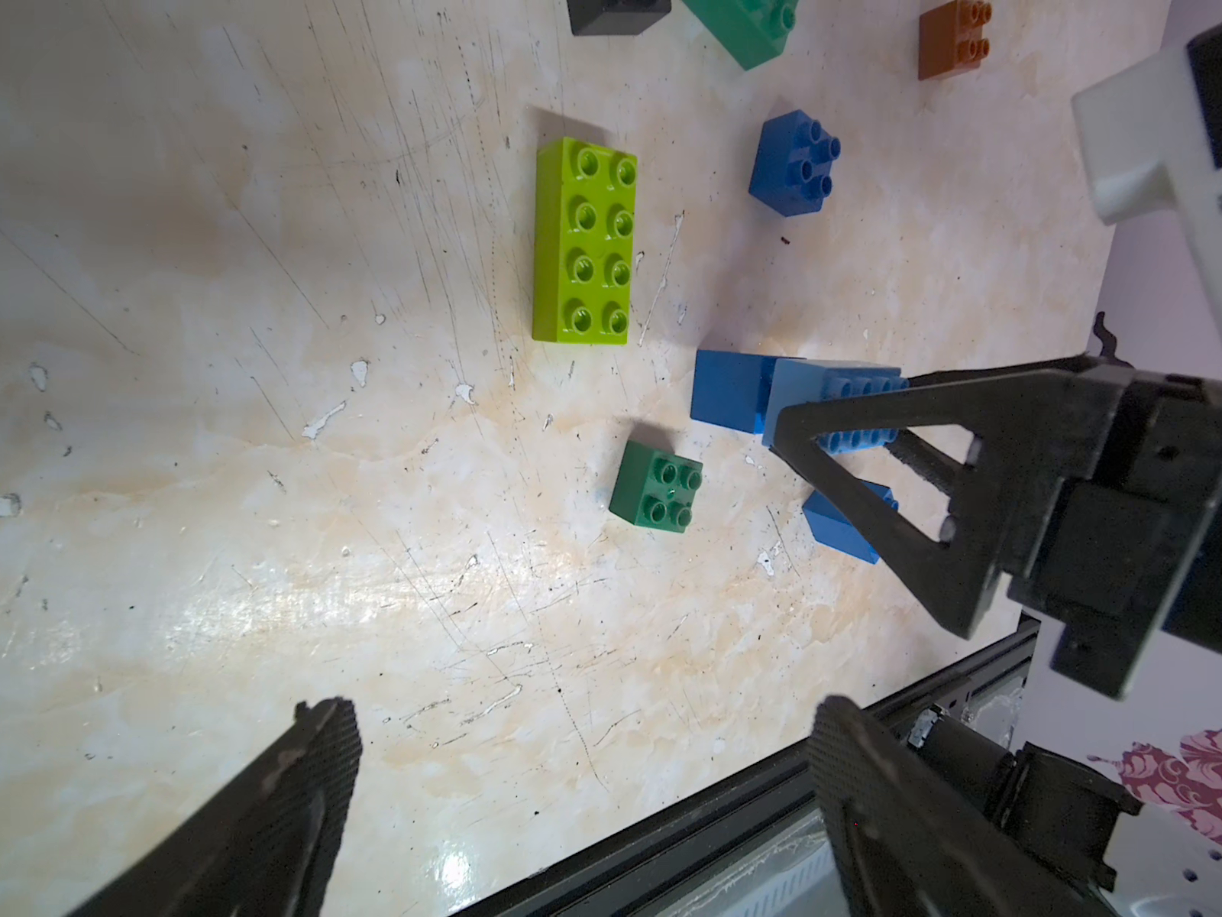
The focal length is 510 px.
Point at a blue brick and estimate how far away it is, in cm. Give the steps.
Position in the image: (798, 150)
Opposite edges: (756, 155), (830, 172)
Apparent size = √((830 - 756)² + (172 - 155)²) = 76 px
True size ≈ 3.6 cm
Distance = focal length · true size / apparent size = 510 · 3.6 / 76 = 24.2 cm
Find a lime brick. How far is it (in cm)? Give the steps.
Position in the image: (584, 176)
Opposite edges: (535, 239), (632, 242)
Apparent size = √((632 - 535)² + (242 - 239)²) = 97 px
True size ≈ 3.5 cm
Distance = focal length · true size / apparent size = 510 · 3.5 / 97 = 18.4 cm
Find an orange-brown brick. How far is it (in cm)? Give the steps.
Position in the image: (946, 46)
Opposite edges: (920, 39), (987, 39)
Apparent size = 987 - 920 = 67 px
True size ≈ 3.8 cm
Distance = focal length · true size / apparent size = 510 · 3.8 / 67 = 28.9 cm
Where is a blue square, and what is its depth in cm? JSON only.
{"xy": [803, 380], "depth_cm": 18.8}
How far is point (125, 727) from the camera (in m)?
0.148
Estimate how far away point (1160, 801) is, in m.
0.561
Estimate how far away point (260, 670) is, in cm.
16.5
